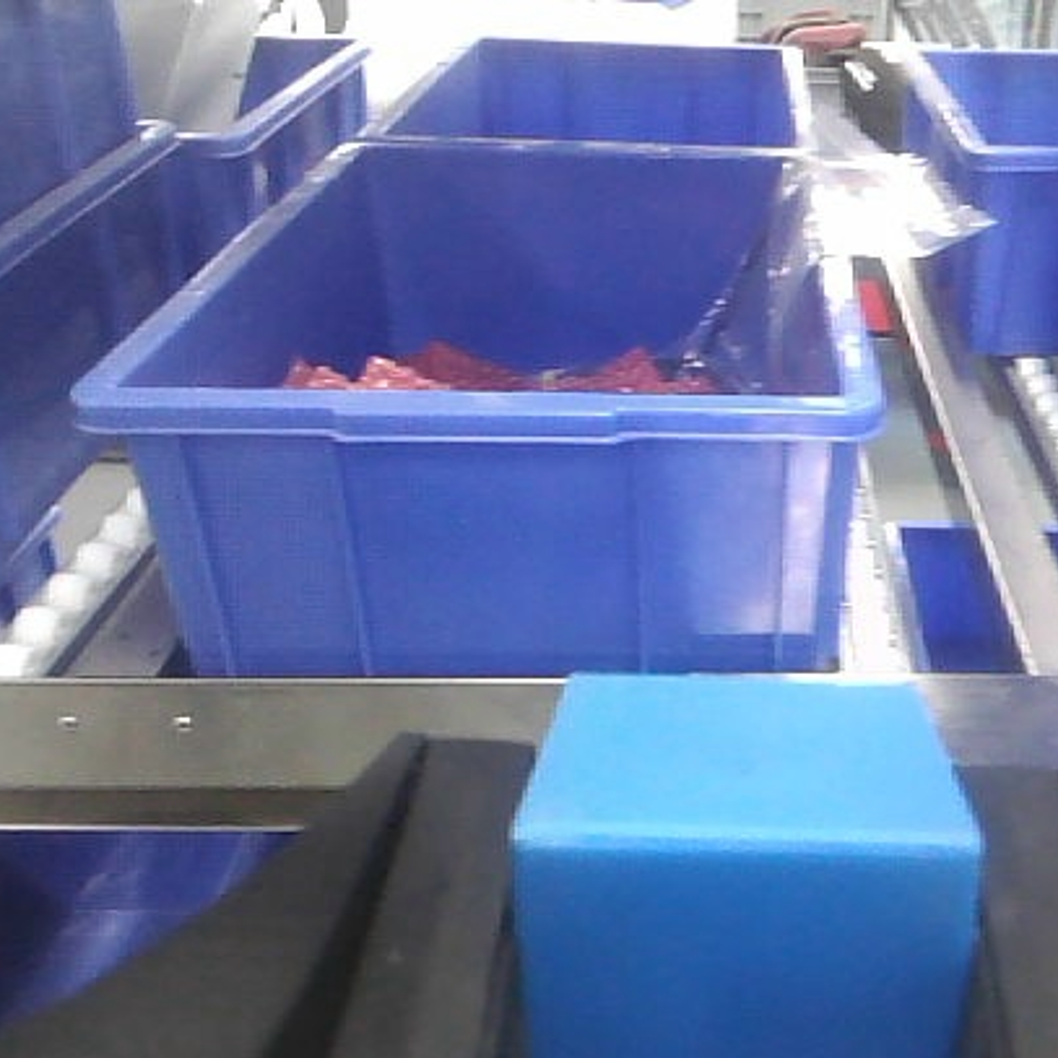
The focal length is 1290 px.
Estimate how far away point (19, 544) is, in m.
0.75
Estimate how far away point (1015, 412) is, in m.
1.02
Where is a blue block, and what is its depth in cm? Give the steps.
Position in the image: (749, 856)
Opposite edges: (523, 952), (970, 952)
Span in pixels = 970 − 523 = 447 px
True span ≈ 3.4 cm
Depth = focal length × true span / span in pixels = 1290 × 3.4 / 447 = 9.8 cm
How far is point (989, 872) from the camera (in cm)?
10.3
